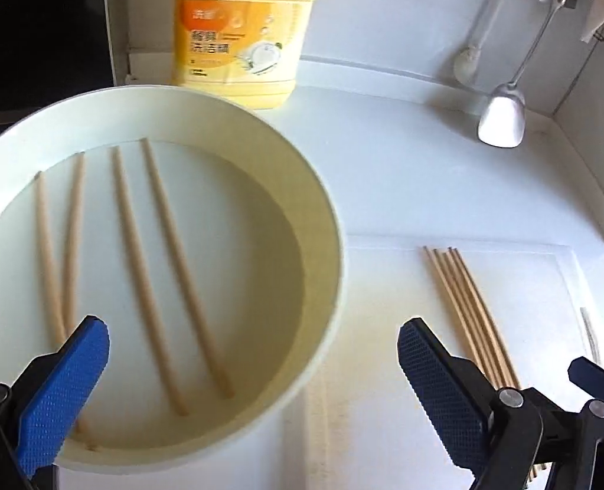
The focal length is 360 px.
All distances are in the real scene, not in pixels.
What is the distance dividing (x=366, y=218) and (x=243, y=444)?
228 mm

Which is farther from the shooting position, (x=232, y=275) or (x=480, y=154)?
(x=480, y=154)

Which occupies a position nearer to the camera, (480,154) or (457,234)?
(457,234)

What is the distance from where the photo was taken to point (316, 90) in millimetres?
453

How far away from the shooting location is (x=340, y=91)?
0.465 m

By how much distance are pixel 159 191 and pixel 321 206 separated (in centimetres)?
13.4

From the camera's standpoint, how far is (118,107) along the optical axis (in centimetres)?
27.1

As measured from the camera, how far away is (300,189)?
27.1cm

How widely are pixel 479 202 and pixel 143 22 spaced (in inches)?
18.16

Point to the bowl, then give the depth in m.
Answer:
(130, 107), 0.275 m

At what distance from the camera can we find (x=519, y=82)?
495 mm

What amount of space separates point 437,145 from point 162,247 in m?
0.371

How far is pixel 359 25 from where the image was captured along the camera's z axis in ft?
1.312

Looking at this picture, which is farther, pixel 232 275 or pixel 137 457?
pixel 232 275

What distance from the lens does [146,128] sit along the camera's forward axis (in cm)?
29.7

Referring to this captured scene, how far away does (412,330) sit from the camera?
10.7 centimetres

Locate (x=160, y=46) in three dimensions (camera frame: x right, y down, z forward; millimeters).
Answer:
(-170, -247, 375)

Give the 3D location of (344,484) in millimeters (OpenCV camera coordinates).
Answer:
(34, 163, 207)
